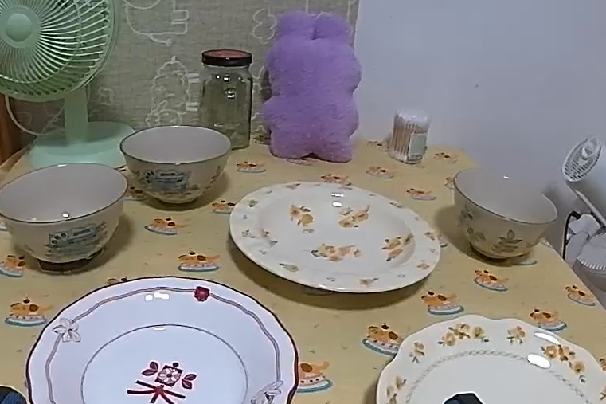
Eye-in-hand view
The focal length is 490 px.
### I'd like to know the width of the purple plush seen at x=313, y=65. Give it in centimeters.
I'd estimate 12.0 centimeters.

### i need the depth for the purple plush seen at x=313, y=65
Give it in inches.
The depth is 25.3 inches.

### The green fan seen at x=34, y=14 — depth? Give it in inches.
18.5 inches or so.

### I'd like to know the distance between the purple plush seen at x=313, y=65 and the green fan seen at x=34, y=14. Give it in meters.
About 0.376 meters apart.

